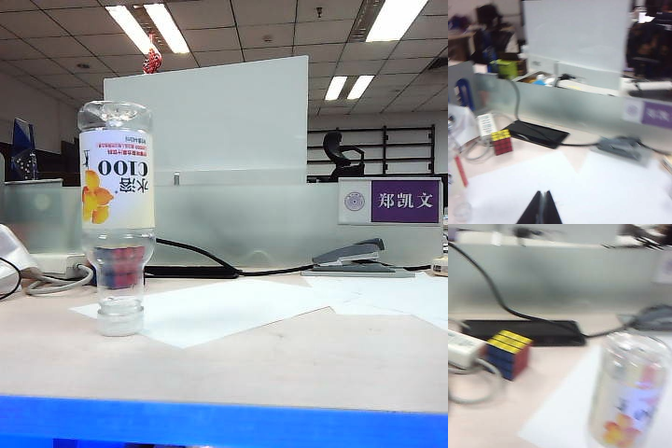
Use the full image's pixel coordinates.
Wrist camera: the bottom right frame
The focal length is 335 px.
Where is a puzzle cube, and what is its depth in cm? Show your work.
Pixel: (509, 353)
Endpoints: (493, 335), (525, 367)
Span in the image = √((525 - 493)² + (367 - 335)²) = 45 px
Physical span ≈ 7.8 cm
Depth = focal length × physical span / span in the image = 335 × 7.8 / 45 = 58.1 cm
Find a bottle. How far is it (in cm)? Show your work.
Pixel: (625, 406)
Endpoints: (589, 409), (652, 421)
Span in the image = √((652 - 589)² + (421 - 409)²) = 64 px
Physical span ≈ 6.1 cm
Depth = focal length × physical span / span in the image = 335 × 6.1 / 64 = 31.9 cm
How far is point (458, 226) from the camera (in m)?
0.892
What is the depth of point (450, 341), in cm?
58.8
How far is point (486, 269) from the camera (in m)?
0.738
